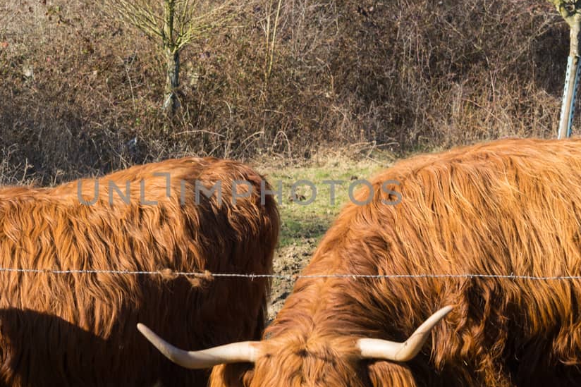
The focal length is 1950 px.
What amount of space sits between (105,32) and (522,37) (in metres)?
8.89

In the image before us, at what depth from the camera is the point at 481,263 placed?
846cm

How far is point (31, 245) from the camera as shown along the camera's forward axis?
336 inches

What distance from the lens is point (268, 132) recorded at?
3016cm

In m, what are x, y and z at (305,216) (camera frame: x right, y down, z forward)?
(0.15, 0.23, 19.79)

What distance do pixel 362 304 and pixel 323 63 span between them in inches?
934

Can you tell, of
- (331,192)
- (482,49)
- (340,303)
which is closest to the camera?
(340,303)

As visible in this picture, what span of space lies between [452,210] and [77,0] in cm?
2249

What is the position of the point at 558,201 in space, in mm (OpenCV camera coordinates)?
(1197, 38, 8763)

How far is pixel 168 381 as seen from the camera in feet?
29.4

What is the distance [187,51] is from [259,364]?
22672 millimetres

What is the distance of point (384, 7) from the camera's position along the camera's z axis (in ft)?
112

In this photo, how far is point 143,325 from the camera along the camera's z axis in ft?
26.2

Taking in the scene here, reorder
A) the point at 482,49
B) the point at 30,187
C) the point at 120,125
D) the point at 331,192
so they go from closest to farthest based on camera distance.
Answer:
the point at 30,187, the point at 331,192, the point at 120,125, the point at 482,49

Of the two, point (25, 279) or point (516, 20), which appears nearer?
point (25, 279)

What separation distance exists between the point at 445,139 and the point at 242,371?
24.6m

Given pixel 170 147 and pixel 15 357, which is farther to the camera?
pixel 170 147

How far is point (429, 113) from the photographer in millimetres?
33419

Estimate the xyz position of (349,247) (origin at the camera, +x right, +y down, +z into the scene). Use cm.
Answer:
(26, 24, 868)

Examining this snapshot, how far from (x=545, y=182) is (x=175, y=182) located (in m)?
1.70

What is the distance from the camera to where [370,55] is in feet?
111

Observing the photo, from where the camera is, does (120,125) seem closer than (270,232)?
No

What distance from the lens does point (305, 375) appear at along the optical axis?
765cm
